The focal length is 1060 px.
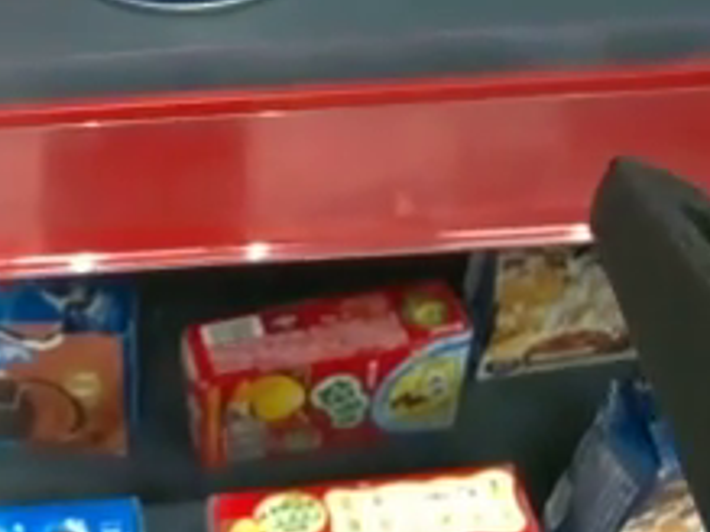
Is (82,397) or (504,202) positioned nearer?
(504,202)

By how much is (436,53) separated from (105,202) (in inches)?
3.07

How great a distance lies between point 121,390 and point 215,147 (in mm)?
346

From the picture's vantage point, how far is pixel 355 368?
0.553 meters

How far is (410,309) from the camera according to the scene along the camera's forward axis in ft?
1.856

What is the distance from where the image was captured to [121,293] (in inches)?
21.07

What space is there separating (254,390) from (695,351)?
0.439 meters

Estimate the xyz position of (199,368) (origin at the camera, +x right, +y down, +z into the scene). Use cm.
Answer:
(-7.8, 5.1, 53.1)

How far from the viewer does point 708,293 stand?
0.115 meters

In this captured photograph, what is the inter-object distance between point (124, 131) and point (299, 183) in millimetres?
40

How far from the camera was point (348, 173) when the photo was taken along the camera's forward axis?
237 millimetres

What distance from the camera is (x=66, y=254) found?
0.753 ft

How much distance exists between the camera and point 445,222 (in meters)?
0.247

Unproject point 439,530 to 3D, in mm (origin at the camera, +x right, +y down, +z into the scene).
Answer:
(35, 117, 496)

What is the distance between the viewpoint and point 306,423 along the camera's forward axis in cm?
57.2

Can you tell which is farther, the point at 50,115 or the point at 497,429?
the point at 497,429

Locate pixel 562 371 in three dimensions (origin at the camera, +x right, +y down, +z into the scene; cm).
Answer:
(11.1, 5.9, 63.9)

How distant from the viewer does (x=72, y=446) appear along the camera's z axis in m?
0.570

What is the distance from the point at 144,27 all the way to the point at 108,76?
0.015 m
